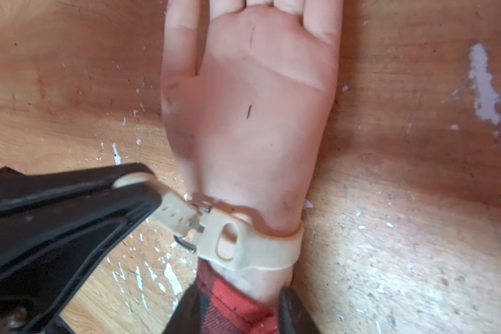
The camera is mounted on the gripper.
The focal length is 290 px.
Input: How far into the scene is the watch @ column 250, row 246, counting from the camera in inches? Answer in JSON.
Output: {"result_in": 4.7}
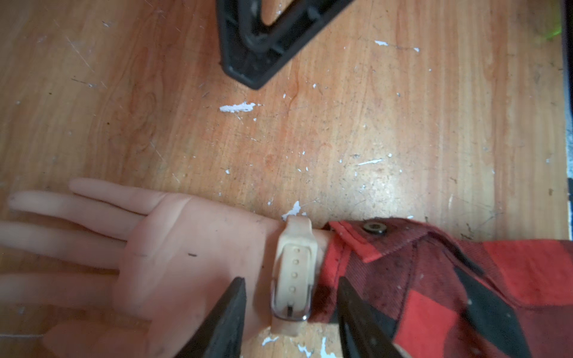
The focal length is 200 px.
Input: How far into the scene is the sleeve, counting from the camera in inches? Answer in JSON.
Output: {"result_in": 4.1}
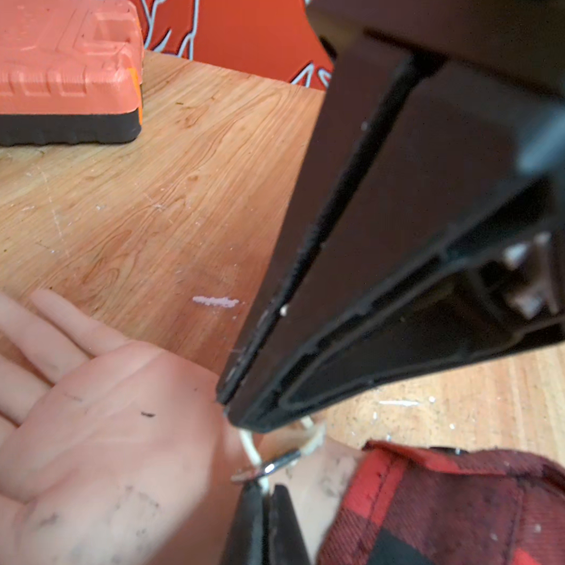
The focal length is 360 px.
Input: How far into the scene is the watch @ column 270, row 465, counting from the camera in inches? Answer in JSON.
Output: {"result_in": 3.9}
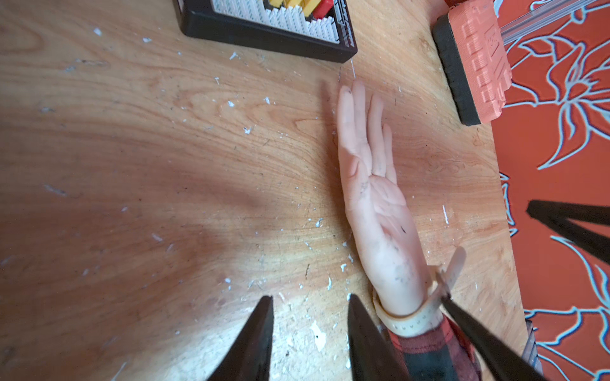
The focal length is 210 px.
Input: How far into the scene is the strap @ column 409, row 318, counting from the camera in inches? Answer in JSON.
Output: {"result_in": 6.5}
